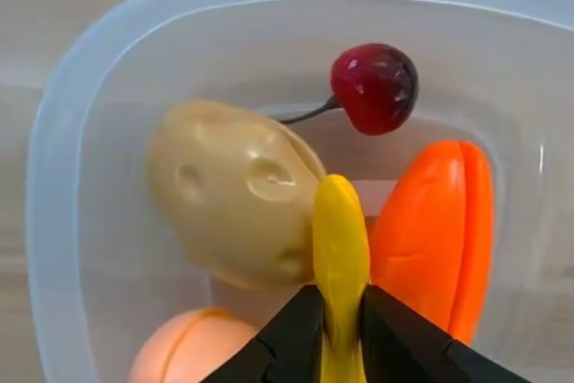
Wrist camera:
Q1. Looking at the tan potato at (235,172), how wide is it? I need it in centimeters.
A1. 4.0 cm wide.

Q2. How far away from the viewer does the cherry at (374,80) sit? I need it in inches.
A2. It's 4.2 in away.

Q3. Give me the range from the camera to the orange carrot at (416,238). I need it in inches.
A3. Its depth is about 4.1 in.

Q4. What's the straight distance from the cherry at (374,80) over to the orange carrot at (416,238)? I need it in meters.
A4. roughly 0.042 m

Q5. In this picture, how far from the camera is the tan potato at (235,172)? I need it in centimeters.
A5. Looks like 9.5 cm.

